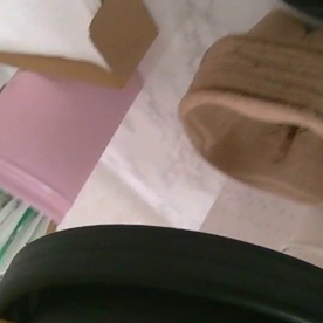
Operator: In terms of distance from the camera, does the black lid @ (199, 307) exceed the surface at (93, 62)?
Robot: Nope
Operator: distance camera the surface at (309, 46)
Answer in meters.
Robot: ~0.223 meters
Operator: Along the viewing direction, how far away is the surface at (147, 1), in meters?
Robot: ~0.334 meters
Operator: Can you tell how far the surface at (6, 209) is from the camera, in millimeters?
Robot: ~371 millimeters
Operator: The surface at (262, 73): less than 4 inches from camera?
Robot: Nope
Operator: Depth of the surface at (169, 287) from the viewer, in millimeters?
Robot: ~69 millimeters
